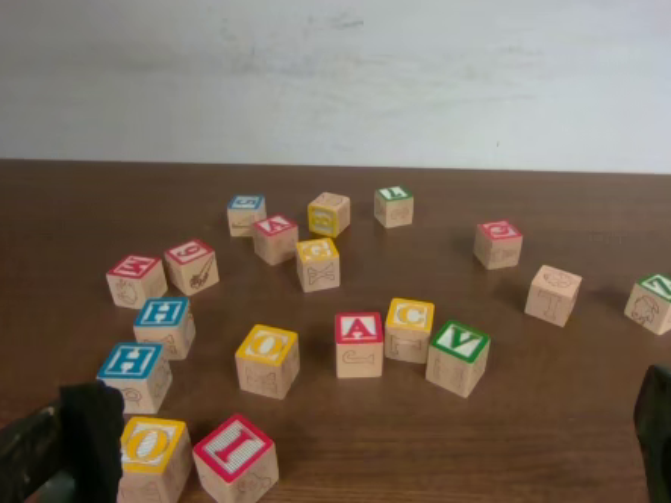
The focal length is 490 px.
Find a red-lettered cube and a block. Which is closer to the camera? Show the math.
Red-lettered cube: at (137, 278), depth: about 36.4 cm
Block: at (267, 353), depth: about 29.9 cm
Comparison: 29.9 < 36.4
Closer: block
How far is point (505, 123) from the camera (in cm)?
59.1
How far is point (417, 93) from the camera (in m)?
0.576
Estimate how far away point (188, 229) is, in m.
0.488
